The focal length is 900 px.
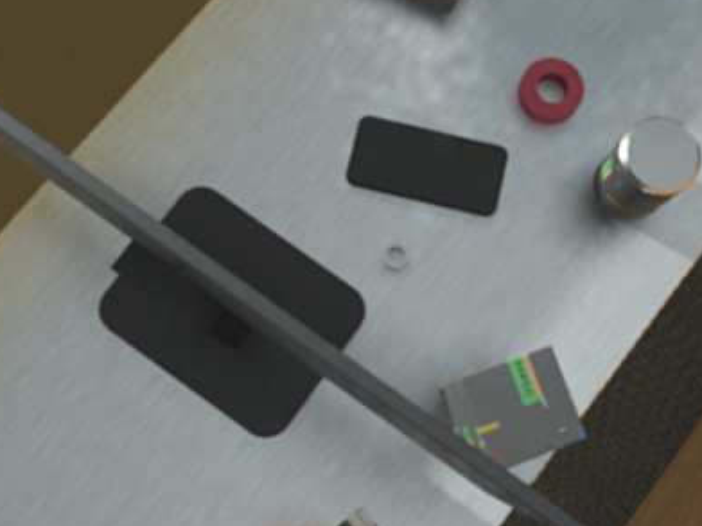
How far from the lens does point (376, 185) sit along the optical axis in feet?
2.940

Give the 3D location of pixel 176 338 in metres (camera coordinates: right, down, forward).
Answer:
(-0.166, 0.072, 0.871)

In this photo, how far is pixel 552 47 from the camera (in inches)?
36.53

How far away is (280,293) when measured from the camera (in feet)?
2.876

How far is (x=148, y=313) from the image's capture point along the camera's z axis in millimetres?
876

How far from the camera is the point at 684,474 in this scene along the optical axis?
1581 millimetres

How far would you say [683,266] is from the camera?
882 mm

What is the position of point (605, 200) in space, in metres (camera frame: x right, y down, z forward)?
(0.252, -0.062, 0.870)

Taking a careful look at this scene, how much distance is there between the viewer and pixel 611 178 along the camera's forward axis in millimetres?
832

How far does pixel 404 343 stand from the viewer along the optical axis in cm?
87.5
